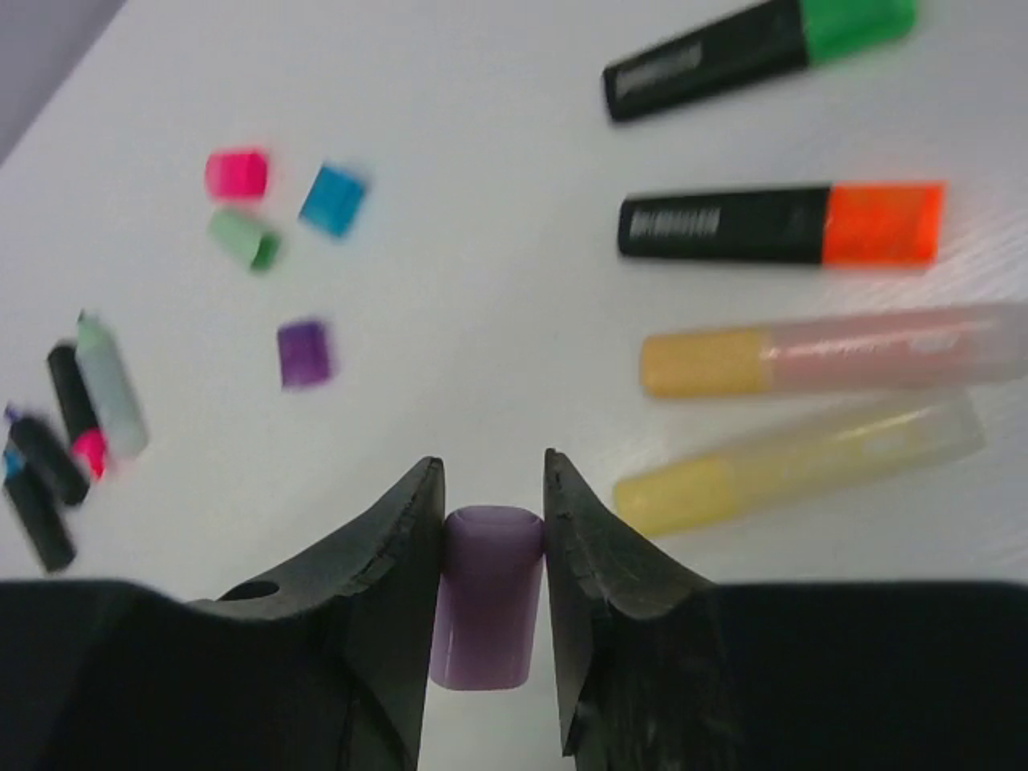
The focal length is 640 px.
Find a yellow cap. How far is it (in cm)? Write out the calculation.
Pixel: (683, 365)
Edges: (639, 368), (759, 360)
Apparent size = √((759 − 639)² + (368 − 360)²) = 120 px
Real size ≈ 4.1 cm
Distance from the camera = focal length × real size ÷ apparent size = 640 × 4.1 ÷ 120 = 21.9 cm
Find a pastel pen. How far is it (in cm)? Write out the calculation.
Pixel: (861, 225)
Edges: (619, 225), (940, 225)
Apparent size = 940 − 619 = 321 px
Real size ≈ 10.4 cm
Distance from the camera = focal length × real size ÷ apparent size = 640 × 10.4 ÷ 321 = 20.7 cm
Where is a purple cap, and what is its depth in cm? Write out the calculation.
Pixel: (487, 603)
Edges: (478, 689), (497, 507)
Apparent size = √((497 − 478)² + (689 − 507)²) = 183 px
Real size ≈ 4.2 cm
Distance from the camera = focal length × real size ÷ apparent size = 640 × 4.2 ÷ 183 = 14.7 cm
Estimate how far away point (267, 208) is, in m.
0.344
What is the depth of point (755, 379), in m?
0.214
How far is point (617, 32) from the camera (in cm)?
25.7
